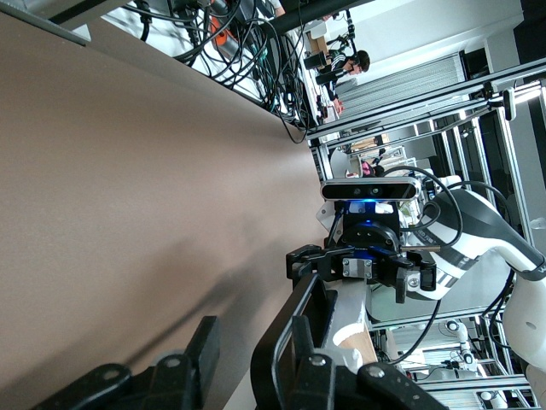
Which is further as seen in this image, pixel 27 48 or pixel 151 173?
pixel 151 173

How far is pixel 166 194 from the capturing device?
1.222 ft

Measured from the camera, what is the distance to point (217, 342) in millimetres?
166

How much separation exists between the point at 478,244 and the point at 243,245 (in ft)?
1.157

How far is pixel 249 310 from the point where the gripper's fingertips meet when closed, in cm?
35.0

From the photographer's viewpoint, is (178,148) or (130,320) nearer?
(130,320)

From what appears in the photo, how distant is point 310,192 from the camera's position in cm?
120.8

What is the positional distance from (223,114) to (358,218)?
34.0cm

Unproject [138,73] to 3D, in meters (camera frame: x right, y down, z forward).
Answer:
(-0.155, -0.153, 0.372)

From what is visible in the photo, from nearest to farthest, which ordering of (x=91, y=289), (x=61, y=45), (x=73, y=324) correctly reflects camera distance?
(x=73, y=324)
(x=91, y=289)
(x=61, y=45)

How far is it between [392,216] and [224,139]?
32.4 centimetres

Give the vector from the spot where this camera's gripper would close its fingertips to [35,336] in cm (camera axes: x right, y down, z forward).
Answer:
(-14.1, 1.8, 4.2)

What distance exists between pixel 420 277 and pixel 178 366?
0.279m

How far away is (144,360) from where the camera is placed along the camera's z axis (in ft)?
0.935

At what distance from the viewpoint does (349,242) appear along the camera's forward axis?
0.351m

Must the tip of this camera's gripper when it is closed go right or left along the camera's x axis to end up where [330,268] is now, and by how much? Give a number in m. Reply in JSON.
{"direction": "right", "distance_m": 0.065}

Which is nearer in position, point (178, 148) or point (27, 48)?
point (27, 48)

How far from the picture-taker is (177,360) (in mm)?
117

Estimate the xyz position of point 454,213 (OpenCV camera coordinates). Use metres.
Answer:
(0.260, 0.008, 0.479)

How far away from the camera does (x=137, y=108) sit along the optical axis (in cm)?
35.8

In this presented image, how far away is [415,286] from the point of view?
13.04 inches

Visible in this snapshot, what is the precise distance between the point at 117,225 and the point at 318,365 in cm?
23.9

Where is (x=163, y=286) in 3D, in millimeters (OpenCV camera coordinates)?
(-113, 78, 330)

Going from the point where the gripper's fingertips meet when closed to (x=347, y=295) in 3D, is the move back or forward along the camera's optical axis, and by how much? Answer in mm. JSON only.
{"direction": "forward", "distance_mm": 135}

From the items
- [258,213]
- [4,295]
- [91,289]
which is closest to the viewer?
[4,295]

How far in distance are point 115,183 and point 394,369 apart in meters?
0.277

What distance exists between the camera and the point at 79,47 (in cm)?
29.7
